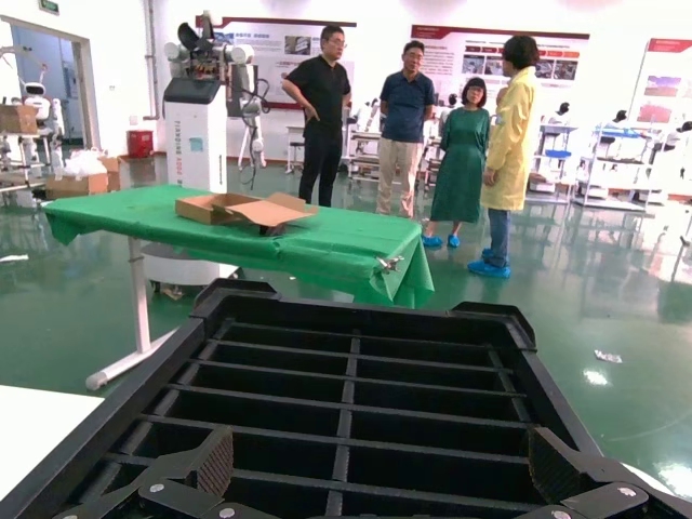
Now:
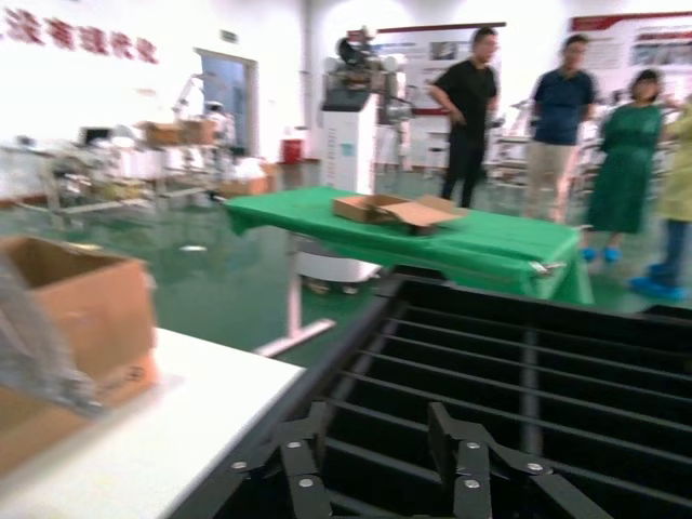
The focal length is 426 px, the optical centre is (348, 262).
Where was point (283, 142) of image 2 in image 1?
[129, 133]
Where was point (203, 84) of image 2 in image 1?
[17, 61]
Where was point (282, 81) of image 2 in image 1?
[123, 65]
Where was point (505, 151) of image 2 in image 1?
[360, 147]
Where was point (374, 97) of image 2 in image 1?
[223, 89]
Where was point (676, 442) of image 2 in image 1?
[472, 436]
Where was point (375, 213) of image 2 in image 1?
[222, 214]
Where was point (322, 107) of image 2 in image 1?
[166, 97]
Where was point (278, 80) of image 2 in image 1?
[118, 63]
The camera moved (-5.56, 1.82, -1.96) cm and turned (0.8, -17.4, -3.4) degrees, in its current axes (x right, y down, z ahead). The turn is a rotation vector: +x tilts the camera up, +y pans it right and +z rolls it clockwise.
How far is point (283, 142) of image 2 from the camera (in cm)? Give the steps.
In image 1: (129, 133)
Lens distortion: small
Corrected for the turn = (129, 133) rotated by (-0.8, 17.4, 3.4) degrees = (282, 144)
Shift in y = 144 - 142 = 2 px, too small to triangulate
Depth by eye ≈ 752.8 cm
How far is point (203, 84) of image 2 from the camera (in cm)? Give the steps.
In image 1: (17, 61)
Lens distortion: small
Corrected for the turn = (17, 61) rotated by (-0.8, 17.4, 3.4) degrees = (200, 86)
Shift in x = 200 - 203 = -3 px, too small to triangulate
Depth by eye ≈ 597.3 cm
